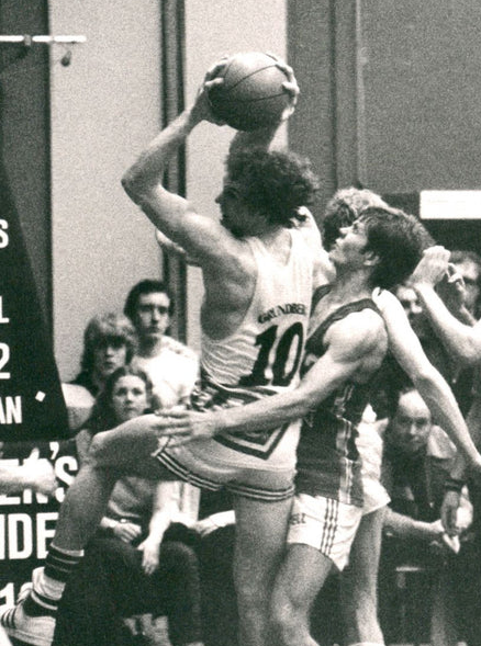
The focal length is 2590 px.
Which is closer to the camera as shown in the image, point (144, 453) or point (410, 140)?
point (144, 453)

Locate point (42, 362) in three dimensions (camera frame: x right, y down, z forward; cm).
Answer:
(-74, 15, 970)

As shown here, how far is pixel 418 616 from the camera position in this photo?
11352 millimetres

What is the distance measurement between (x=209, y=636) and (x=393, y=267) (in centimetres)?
251

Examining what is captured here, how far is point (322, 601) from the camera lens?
11.2 metres

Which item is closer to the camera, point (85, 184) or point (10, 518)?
point (10, 518)

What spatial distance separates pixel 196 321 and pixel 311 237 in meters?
3.68

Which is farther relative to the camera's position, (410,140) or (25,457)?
(410,140)

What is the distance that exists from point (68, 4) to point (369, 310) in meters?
3.46

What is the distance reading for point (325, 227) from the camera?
30.1ft

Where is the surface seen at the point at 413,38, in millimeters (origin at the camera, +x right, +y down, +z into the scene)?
(771, -1268, 11579)

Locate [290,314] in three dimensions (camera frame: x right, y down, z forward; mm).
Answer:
(168, -30, 8725)

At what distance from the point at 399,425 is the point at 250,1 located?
2.26 m

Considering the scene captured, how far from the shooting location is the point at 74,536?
8.69 m

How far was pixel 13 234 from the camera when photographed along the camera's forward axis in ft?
31.9

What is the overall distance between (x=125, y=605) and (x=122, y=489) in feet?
2.47

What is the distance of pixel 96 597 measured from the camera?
32.8 ft

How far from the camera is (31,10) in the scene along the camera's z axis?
11754 millimetres

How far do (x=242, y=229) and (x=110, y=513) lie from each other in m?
2.42

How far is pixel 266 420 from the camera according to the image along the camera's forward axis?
8.63 m

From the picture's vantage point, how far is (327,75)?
38.2 ft
